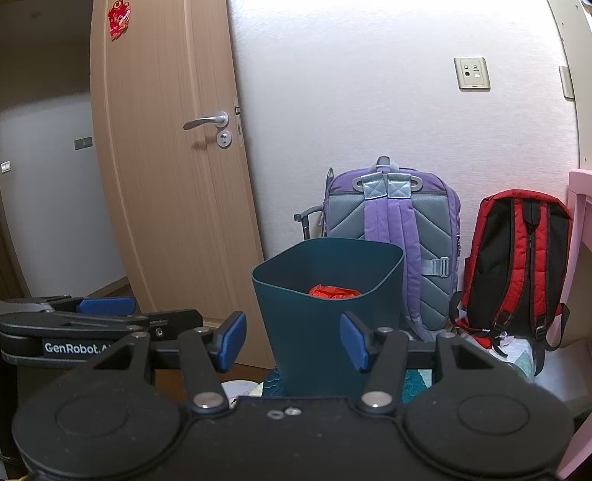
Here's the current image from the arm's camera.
[request] What's the range from the camera to the point at (308, 386), in cm?
[reply] 46.2cm.
[request] What's the range from the camera to the point at (101, 48), in cm?
[reply] 83.8cm.
[request] What's the range from the camera to the point at (145, 60), in cm?
[reply] 82.0cm.
[request] What's the range from the camera to the point at (240, 118), in cm?
[reply] 83.3cm.
[request] What's the range from the camera to the door at (173, 182), in cm?
[reply] 96.7cm.
[request] What's the range from the camera to the point at (99, 99), in cm?
[reply] 93.9cm.
